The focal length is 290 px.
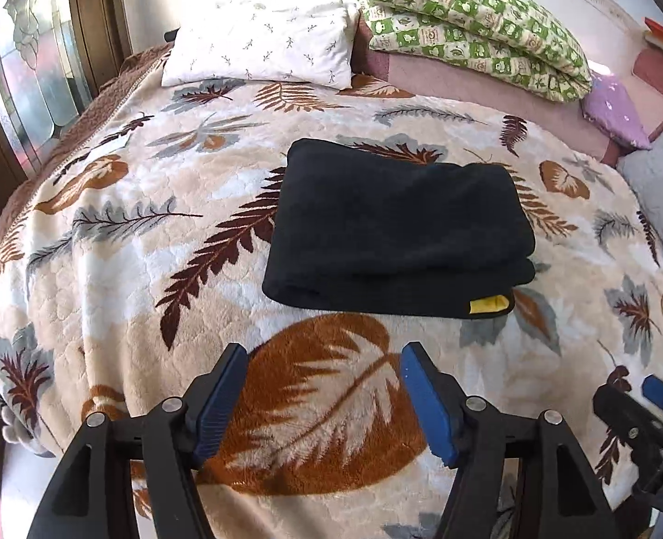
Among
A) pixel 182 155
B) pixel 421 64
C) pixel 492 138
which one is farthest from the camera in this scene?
pixel 421 64

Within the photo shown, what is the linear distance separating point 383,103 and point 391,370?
0.462 m

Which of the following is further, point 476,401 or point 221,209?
point 221,209

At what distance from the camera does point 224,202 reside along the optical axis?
0.816 feet

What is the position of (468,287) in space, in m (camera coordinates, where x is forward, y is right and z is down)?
(0.174, 0.091, 0.011)

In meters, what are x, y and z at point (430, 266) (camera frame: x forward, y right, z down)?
(0.172, 0.062, -0.002)

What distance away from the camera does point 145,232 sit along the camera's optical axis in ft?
0.719

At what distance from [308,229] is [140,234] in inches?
6.46

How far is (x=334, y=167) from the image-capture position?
0.705 feet

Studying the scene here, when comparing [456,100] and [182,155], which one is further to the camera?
[456,100]

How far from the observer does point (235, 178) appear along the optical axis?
267 mm

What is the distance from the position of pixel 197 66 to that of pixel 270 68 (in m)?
0.154

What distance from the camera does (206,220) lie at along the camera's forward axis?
0.756 ft

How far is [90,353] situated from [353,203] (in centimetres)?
21.5

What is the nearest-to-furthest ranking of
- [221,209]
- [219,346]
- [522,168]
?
[219,346], [221,209], [522,168]

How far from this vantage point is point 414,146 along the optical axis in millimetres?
352

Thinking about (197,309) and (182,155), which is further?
(182,155)

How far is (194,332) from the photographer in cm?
16.7

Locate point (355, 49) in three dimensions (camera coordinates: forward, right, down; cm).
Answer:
(48.2, 5.6, -47.6)

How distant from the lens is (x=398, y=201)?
0.200m

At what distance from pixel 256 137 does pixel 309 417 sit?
0.322 meters

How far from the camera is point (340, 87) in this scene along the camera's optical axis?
453 mm

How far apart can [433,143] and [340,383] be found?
1.138ft
